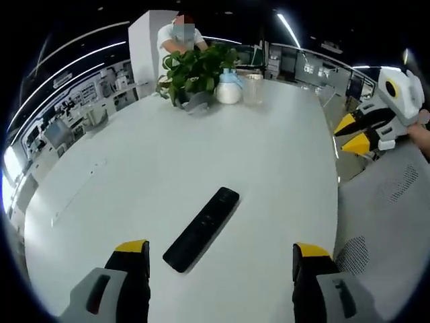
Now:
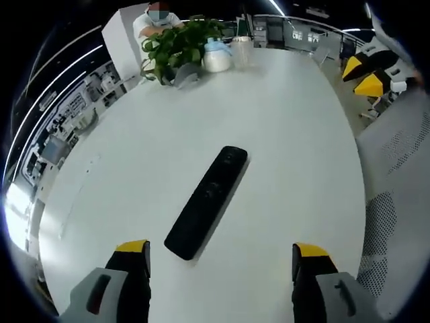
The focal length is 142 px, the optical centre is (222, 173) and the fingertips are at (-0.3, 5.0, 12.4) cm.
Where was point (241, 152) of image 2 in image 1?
[234, 194]
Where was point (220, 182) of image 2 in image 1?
[213, 216]
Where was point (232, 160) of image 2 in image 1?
[226, 200]
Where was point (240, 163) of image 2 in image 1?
[233, 202]
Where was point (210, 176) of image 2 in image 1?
[207, 210]
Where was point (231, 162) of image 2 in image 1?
[225, 201]
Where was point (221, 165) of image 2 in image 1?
[216, 203]
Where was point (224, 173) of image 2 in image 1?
[218, 209]
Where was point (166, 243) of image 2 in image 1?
[165, 257]
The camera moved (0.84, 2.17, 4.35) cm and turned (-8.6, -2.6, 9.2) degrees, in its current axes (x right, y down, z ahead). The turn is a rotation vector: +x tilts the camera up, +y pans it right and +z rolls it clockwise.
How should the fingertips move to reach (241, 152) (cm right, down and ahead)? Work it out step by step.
In image 1: (234, 194)
Lens distortion: small
Corrected for the turn = (234, 194) rotated by (8.6, 2.6, -9.2) degrees = (242, 170)
Shift in y = 170 - 152 = 18 px
Pixels from centre = 170 - 173 = -3 px
Depth = (focal length * move down - pixels from centre * move ahead) / shift = (142 * 2.17 - (-3) * 4.35) / 18 = (308.14 - (-13.05)) / 18 = 321.19 / 18 = 17.8 cm
Right of the camera = (x - centre x) * depth / focal length = (241 - 222) * 17.8 / 142 = 2.4 cm
Down from the camera = (y - centre y) * depth / focal length = (152 - 173) * 17.8 / 142 = -2.6 cm
Offset = (right, down, depth) - fingertips = (2.4, -2.6, 17.8) - (-0.3, 5.0, 12.4) = (2.7, -7.6, 5.4) cm
Between the fingers? no
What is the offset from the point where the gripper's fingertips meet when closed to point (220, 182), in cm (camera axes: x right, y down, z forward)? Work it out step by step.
In image 1: (213, 216)
Lens distortion: too large to triangulate
Depth by eye ~ 16.7 cm
Right of the camera = (x - centre x) * depth / focal length = (220 - 222) * 16.7 / 142 = -0.2 cm
Down from the camera = (y - centre y) * depth / focal length = (182 - 173) * 16.7 / 142 = 1.1 cm
Offset = (right, down, depth) - fingertips = (-0.2, 1.1, 16.7) - (-0.3, 5.0, 12.4) = (0.1, -3.9, 4.3) cm
Between the fingers? no
